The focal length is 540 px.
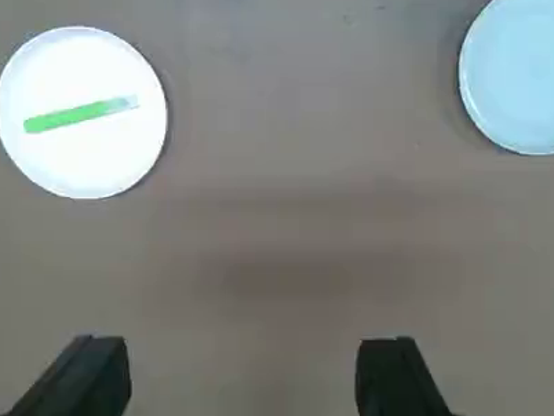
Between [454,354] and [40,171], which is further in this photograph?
[454,354]

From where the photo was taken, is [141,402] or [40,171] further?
[141,402]

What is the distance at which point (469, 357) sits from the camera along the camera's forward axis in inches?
25.50

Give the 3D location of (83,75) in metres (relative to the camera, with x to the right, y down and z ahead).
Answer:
(-0.211, -0.146, 0.576)

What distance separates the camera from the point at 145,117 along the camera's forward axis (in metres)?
0.585

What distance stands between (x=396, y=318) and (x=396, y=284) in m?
0.043

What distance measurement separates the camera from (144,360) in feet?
2.136

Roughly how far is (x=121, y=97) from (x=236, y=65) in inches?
5.13

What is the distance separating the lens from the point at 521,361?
0.648 m

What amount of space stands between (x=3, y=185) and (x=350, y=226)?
15.77 inches

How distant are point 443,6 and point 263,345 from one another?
1.430ft

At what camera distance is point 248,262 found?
2.049ft

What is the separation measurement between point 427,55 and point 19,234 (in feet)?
1.661

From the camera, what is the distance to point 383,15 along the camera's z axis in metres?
0.563

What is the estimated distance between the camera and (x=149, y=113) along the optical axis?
0.584 m

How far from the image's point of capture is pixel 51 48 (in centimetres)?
57.0

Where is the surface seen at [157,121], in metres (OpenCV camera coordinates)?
(-0.131, -0.095, 0.583)

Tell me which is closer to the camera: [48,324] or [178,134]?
[178,134]

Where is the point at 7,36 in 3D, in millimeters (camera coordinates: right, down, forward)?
(-295, -188, 573)

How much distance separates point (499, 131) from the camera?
0.580m

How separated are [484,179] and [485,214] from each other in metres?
0.040
